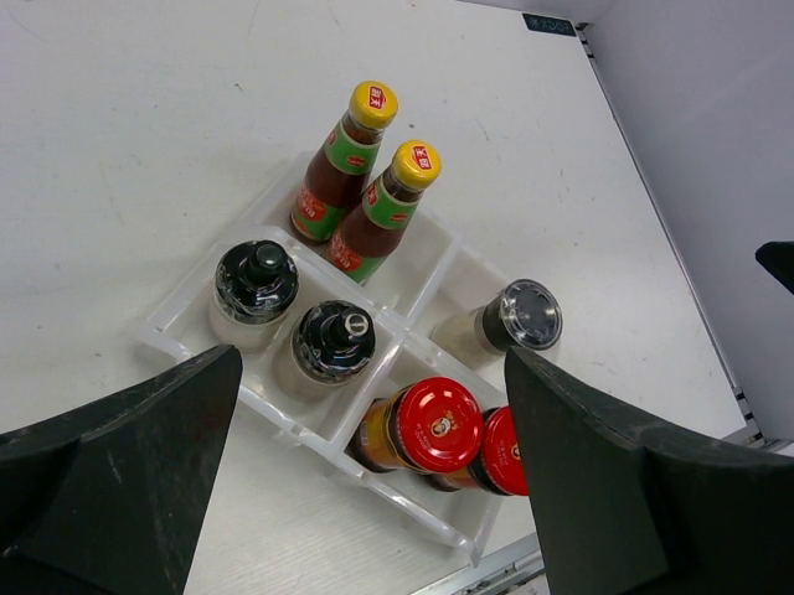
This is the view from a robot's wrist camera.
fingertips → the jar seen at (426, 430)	19.9 cm
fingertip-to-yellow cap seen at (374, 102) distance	23.9 cm
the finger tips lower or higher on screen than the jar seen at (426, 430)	higher
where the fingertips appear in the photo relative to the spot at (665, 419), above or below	above
